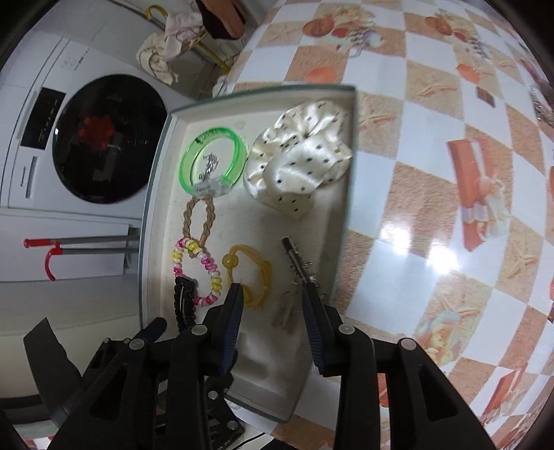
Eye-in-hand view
From the camera's viewpoint, the closer of point 195,61 and point 133,87 is point 133,87.
The camera is separated from point 222,365 by 68 millimetres.
Point 263,214 is at a depth of 186 millimetres.
